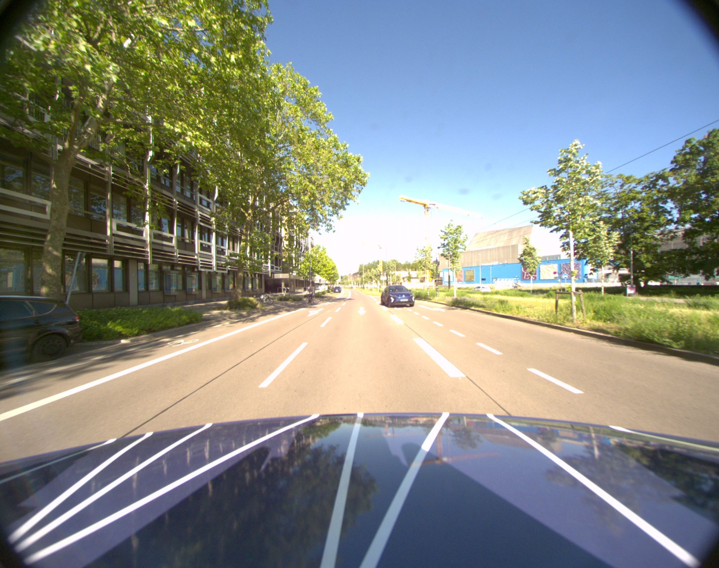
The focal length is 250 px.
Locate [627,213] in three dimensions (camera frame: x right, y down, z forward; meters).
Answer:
(30.90, -8.52, 29.32)

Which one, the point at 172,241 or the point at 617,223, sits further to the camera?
the point at 617,223

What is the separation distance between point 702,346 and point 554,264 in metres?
83.9

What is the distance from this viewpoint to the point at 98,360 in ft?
21.5

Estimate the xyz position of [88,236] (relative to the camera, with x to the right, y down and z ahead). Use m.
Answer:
(-13.81, -2.52, 12.81)

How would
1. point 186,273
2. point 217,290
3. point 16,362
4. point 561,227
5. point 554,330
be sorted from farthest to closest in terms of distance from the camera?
point 217,290
point 186,273
point 561,227
point 554,330
point 16,362

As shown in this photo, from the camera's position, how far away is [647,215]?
2722cm

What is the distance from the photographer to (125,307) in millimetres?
15866

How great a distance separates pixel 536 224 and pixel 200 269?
2383cm

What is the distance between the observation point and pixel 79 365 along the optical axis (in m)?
6.10

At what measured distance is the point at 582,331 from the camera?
747cm

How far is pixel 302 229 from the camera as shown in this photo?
52.8ft

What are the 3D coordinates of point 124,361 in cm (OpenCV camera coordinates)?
(-601, 188, 641)

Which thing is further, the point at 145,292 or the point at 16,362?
the point at 145,292

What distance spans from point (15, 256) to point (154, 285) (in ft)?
20.9

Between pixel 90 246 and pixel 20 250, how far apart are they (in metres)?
2.80

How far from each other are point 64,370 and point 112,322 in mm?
3967

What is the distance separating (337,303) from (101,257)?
1670cm

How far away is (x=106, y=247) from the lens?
13.8 m

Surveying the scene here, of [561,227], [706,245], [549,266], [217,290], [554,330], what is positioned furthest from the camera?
[549,266]

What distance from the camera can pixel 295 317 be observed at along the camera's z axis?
14.3m

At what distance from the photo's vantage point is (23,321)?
5.56 metres

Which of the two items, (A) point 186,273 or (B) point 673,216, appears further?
(B) point 673,216
